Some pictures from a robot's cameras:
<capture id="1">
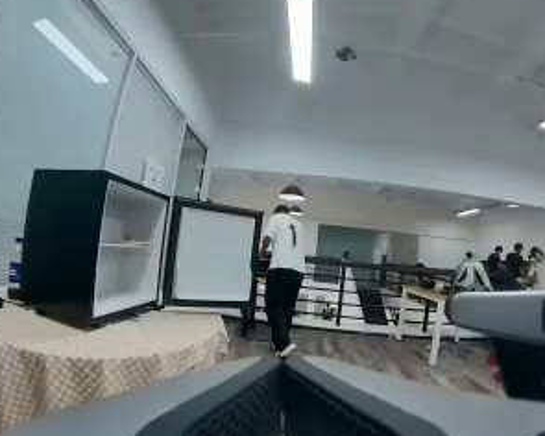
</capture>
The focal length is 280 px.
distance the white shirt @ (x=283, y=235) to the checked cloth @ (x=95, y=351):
2.08m
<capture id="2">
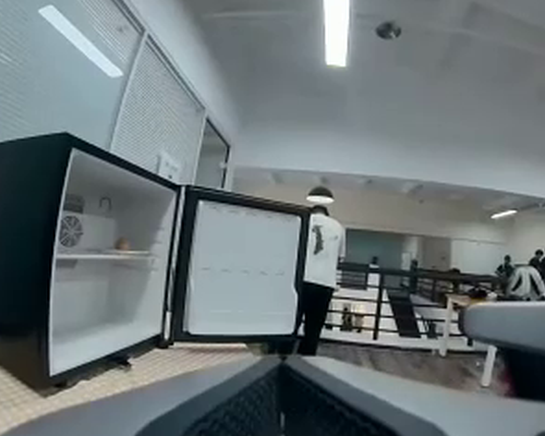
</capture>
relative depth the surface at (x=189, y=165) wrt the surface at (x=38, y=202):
2.07m
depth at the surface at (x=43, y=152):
0.42m
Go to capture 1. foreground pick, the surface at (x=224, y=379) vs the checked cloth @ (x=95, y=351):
The surface at (x=224, y=379)
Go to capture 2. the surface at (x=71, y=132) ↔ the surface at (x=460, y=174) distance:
3.85m
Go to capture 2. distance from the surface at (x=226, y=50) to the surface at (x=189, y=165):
1.47m
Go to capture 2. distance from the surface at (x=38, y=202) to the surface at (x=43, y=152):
0.09m
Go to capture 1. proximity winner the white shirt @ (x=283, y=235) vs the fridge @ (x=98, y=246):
The fridge
